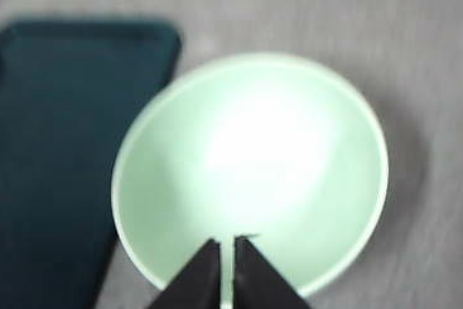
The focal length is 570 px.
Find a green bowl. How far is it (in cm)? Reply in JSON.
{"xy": [260, 145], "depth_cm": 34.1}
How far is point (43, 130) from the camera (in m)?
0.389
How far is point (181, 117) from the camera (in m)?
0.323
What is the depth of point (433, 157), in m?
0.315
